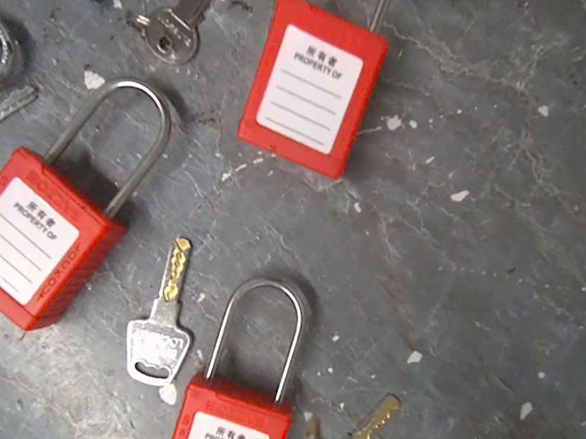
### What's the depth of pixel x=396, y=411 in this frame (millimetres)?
185 millimetres

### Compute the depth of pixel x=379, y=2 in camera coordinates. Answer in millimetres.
195 millimetres

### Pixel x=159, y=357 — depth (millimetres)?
183 millimetres

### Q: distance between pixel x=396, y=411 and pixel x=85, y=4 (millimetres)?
185 millimetres

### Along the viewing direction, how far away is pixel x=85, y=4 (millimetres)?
195 millimetres

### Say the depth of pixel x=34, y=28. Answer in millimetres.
194 millimetres

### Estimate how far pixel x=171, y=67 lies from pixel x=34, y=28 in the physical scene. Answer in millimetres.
50 millimetres

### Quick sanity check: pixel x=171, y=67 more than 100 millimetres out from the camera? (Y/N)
Y

